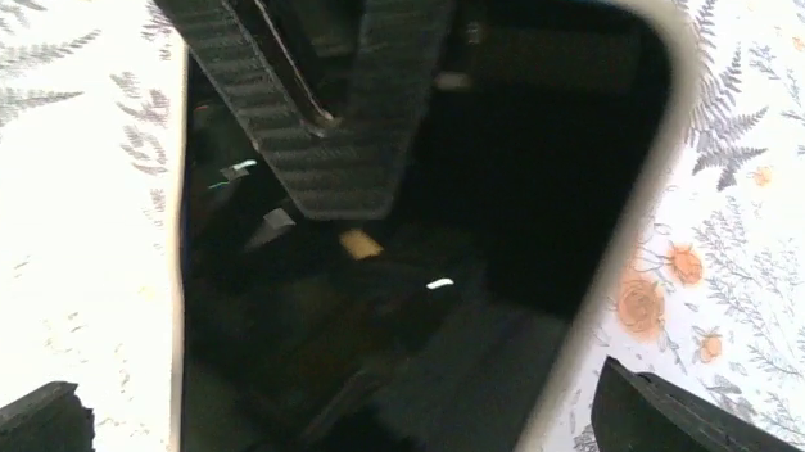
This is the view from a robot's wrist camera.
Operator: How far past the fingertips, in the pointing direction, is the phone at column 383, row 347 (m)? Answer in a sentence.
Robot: The forward offset of the phone at column 383, row 347 from the gripper's fingertips along the approach axis is 0.006 meters.
